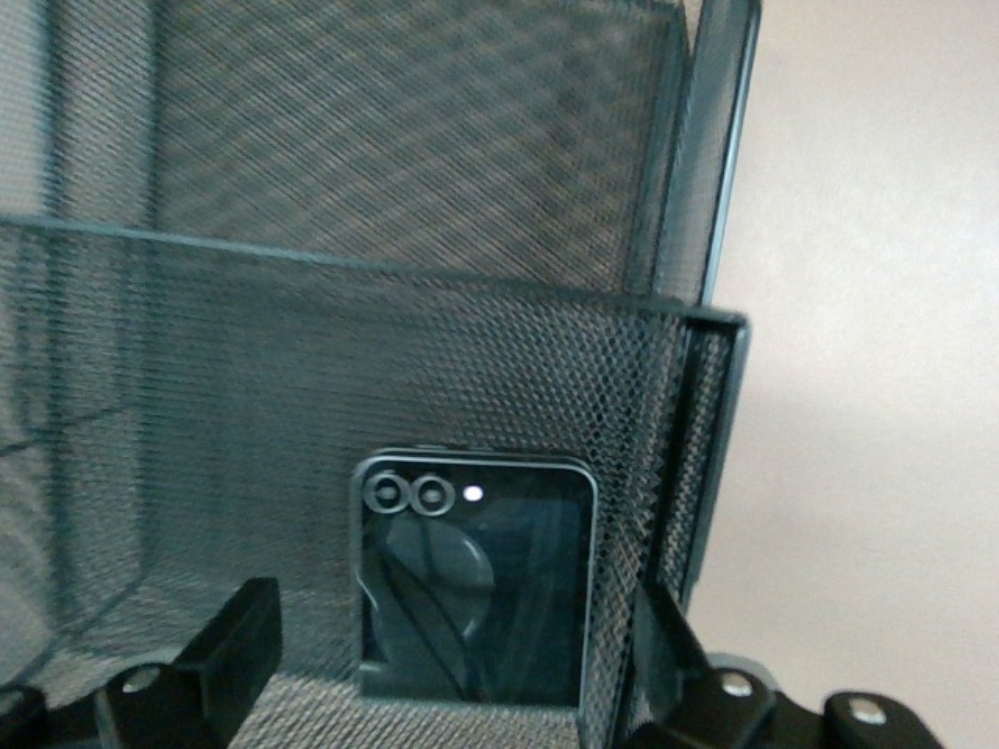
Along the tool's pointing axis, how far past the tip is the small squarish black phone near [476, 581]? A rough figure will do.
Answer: 2 cm.
